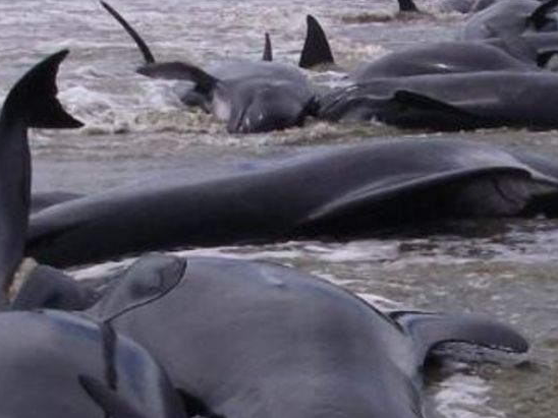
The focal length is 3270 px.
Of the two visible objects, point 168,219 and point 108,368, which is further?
point 168,219

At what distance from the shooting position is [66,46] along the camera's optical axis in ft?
88.0

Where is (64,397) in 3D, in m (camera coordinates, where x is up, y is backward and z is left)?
(-0.33, -5.80, 0.38)

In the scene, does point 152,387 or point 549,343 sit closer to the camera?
point 152,387

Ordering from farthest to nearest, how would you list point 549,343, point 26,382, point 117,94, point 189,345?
point 117,94 > point 549,343 > point 189,345 > point 26,382

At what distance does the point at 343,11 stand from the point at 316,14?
1020 mm

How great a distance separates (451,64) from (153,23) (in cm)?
1491

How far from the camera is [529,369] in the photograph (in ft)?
27.1

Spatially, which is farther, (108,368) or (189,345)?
(189,345)

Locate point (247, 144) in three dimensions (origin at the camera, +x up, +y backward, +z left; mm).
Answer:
(330, -16791, 159)

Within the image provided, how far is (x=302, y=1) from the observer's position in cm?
4176

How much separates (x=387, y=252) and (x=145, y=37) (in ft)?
62.3

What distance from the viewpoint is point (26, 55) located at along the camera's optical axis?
25666mm

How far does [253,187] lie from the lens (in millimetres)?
11240

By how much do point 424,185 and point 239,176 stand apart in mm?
657

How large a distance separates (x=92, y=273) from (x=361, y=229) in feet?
4.34

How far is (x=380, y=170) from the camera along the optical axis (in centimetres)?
1136

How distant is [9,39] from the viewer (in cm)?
2860

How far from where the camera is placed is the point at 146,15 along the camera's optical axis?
116 ft

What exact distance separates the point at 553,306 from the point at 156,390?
330cm

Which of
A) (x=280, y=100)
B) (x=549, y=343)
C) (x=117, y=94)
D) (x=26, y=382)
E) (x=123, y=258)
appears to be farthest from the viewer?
(x=117, y=94)

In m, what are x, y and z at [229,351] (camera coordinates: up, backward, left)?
(-0.32, -7.23, 0.11)

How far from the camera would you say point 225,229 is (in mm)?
10937
